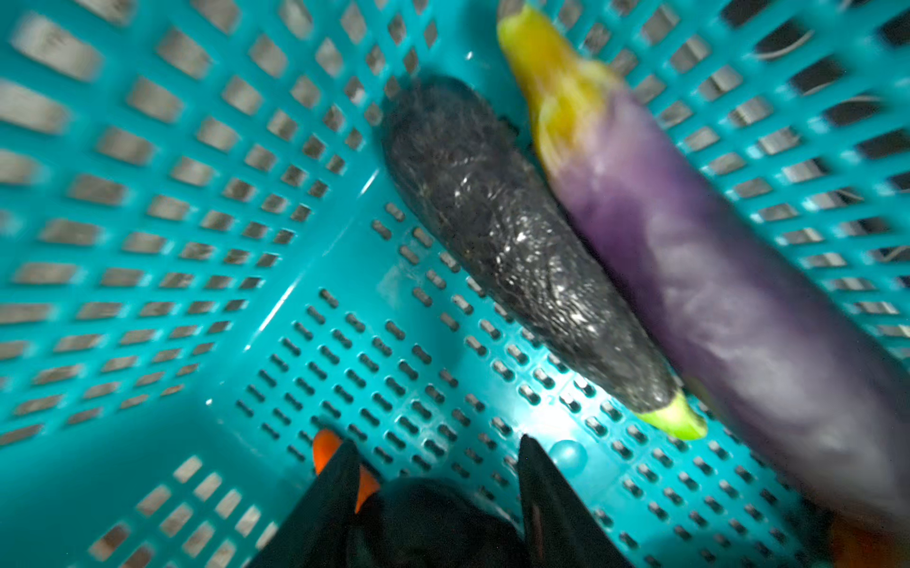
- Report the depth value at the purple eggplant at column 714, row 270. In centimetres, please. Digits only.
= 9
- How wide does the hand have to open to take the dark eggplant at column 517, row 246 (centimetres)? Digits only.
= 3
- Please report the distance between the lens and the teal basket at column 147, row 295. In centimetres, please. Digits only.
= 9
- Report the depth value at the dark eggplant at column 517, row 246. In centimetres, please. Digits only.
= 10
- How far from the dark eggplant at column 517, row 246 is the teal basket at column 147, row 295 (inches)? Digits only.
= 4
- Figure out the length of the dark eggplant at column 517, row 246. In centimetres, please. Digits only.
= 12
